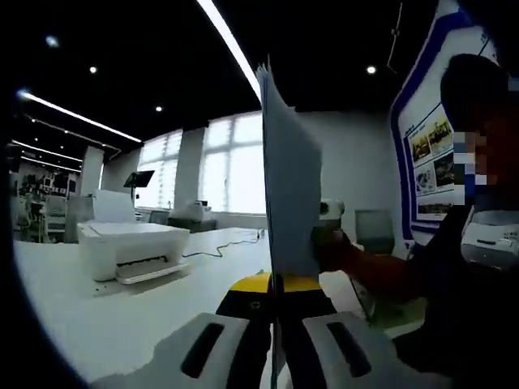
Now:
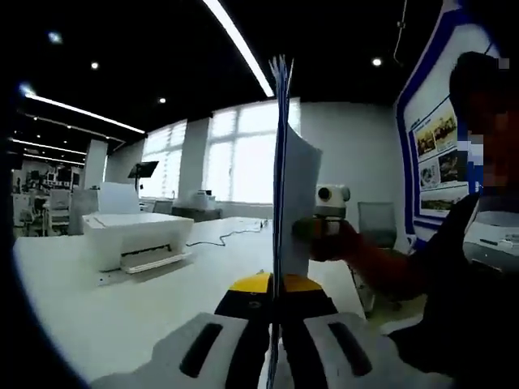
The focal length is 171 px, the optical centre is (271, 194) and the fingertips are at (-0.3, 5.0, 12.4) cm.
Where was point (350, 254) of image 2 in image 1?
[349, 262]
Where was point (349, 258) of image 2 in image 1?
[348, 264]
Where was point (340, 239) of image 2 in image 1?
[338, 245]
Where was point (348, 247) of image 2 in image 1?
[346, 253]
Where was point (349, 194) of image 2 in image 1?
[343, 207]
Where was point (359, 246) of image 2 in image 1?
[357, 253]
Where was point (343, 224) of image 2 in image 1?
[340, 232]
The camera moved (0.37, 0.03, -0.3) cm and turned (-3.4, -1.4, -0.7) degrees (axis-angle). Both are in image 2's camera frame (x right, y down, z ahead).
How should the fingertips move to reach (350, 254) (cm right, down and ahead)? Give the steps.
In image 1: (349, 262)
Lens distortion: too large to triangulate
Depth ~ 31.1 cm
Right of the camera ~ 16.4 cm
Down from the camera ~ 12.4 cm
From the fingertips = (right, down, depth) - fingertips = (16.4, 12.4, 31.1) - (-0.3, 5.0, 12.4) = (16.7, 7.4, 18.7) cm
Between the fingers? no
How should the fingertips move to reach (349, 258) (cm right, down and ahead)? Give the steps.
In image 1: (348, 264)
Lens distortion: too large to triangulate
Depth ~ 31.6 cm
Right of the camera ~ 16.6 cm
Down from the camera ~ 13.7 cm
From the fingertips = (right, down, depth) - fingertips = (16.6, 13.7, 31.6) - (-0.3, 5.0, 12.4) = (16.9, 8.7, 19.2) cm
Between the fingers? no
